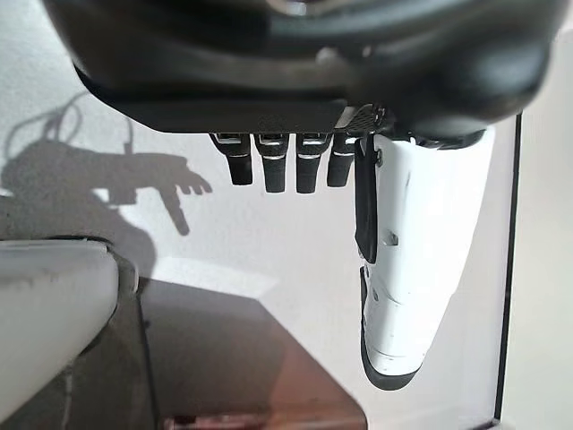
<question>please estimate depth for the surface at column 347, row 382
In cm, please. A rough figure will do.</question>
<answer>It's about 96 centimetres away.</answer>
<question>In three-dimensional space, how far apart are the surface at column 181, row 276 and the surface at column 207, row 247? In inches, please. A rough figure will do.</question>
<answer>It's about 3 inches.</answer>
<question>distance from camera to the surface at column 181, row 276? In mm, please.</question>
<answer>Maybe 627 millimetres.</answer>
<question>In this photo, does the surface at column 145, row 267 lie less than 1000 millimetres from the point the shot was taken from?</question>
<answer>Yes</answer>
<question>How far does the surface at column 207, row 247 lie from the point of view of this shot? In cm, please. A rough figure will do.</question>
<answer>I'd estimate 65 centimetres.</answer>
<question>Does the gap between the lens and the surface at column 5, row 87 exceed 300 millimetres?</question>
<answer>Yes</answer>
